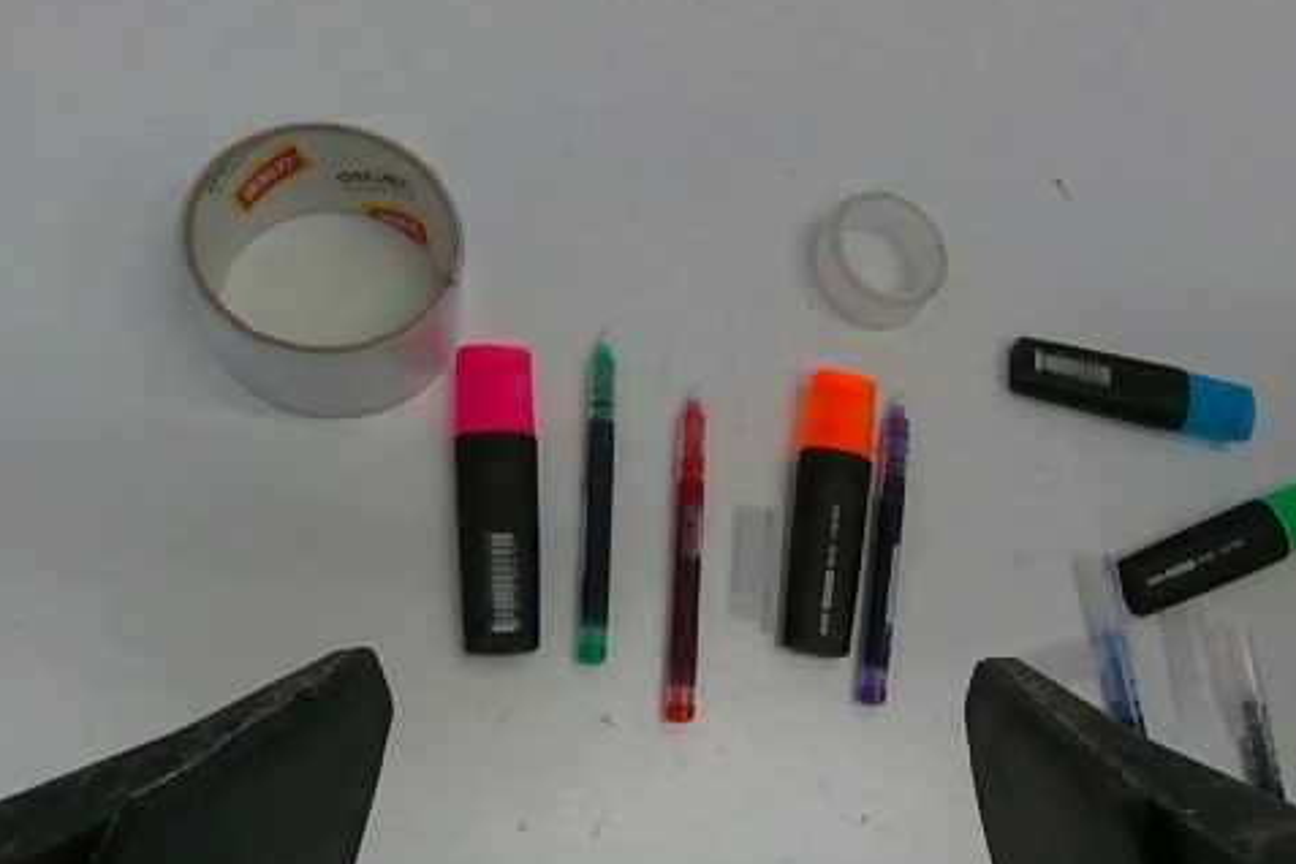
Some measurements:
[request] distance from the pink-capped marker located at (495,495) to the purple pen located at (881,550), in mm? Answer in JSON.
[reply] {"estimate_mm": 138}
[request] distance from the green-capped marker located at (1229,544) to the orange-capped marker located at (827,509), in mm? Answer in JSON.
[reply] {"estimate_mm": 167}
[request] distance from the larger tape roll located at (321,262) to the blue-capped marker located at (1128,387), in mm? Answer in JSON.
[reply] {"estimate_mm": 310}
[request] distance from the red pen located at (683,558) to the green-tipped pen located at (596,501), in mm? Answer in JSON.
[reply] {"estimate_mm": 35}
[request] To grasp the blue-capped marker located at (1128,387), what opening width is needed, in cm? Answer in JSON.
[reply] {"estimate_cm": 2.6}
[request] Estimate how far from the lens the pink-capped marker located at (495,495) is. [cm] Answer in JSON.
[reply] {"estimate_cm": 34.8}
